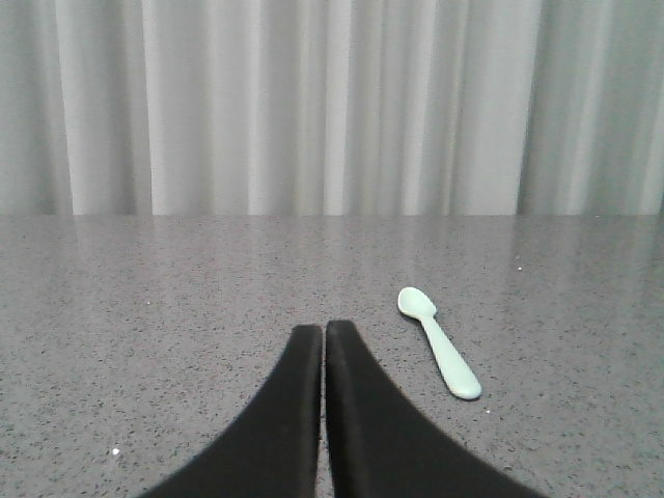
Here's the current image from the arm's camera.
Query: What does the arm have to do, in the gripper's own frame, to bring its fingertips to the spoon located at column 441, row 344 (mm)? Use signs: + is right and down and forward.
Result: (96, 158, 233)
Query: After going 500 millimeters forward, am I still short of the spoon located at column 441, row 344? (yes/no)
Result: No.
